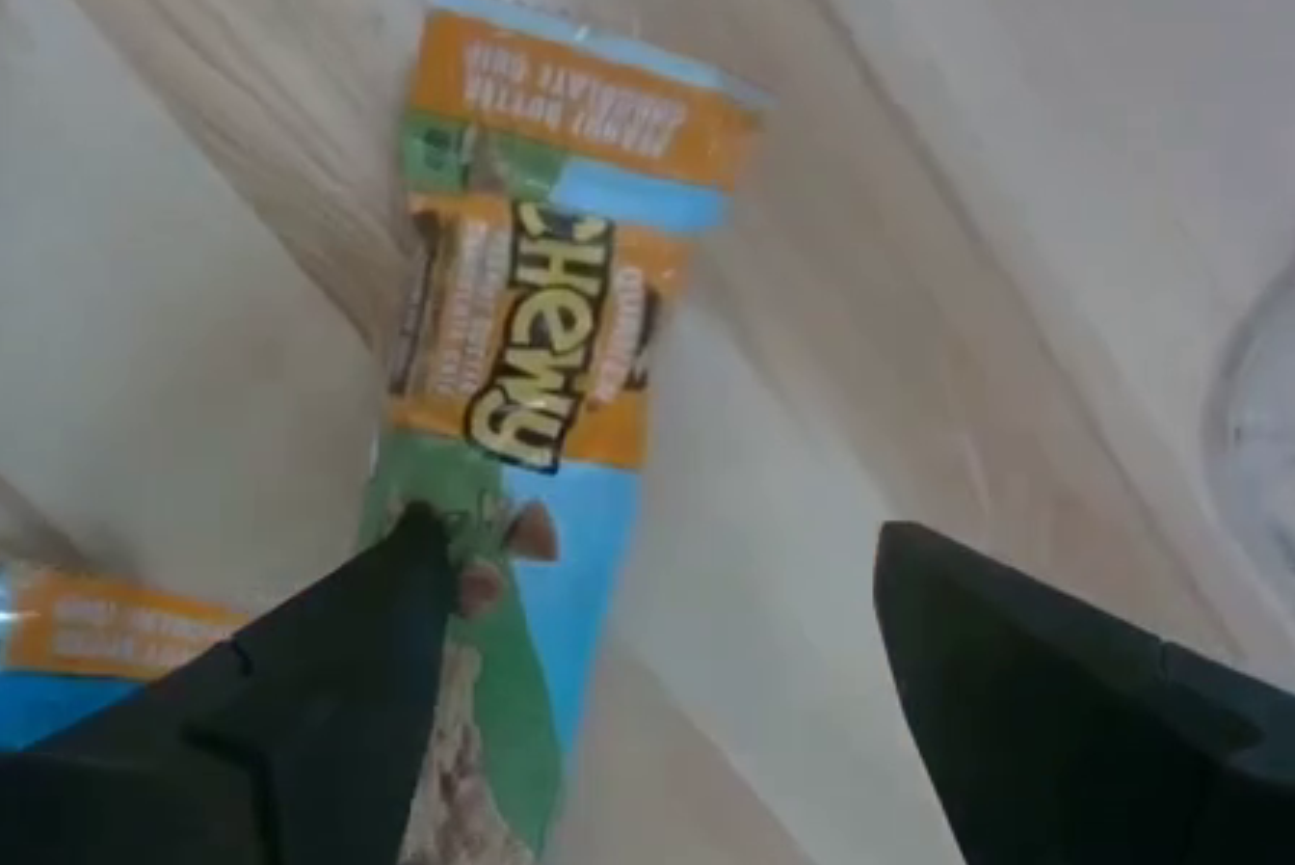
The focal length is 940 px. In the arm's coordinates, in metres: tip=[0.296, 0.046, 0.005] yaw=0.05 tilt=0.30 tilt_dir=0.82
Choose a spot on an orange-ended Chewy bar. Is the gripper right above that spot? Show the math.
Orange-ended Chewy bar: at (513, 423)
Going straight down, the gripper lands at: (620, 511)
Gap right in the picture ≈ -0.017 m
Gap up in the picture ≈ 0.016 m
Picture right, in the arm's axes = (cos(yaw), sin(yaw)) = (cos(0.05), sin(0.05)) = (0.999, 0.050)
Picture up, in the arm's axes = (-sin(yaw), cos(yaw)) = (-0.050, 0.999)
Move = gap right * picture right + gap up * picture up = -0.017 * (0.999, 0.050) + 0.016 * (-0.050, 0.999) = (-0.018, 0.015) m
New position = tip + move = (0.296, 0.046) + (-0.018, 0.015) = (0.278, 0.061) m
Distance to move = sqrt((-0.018)^2 + 0.015^2) = 0.023 m
Lined up (within 0.02 m)? 0.023 >= 0.02, so no
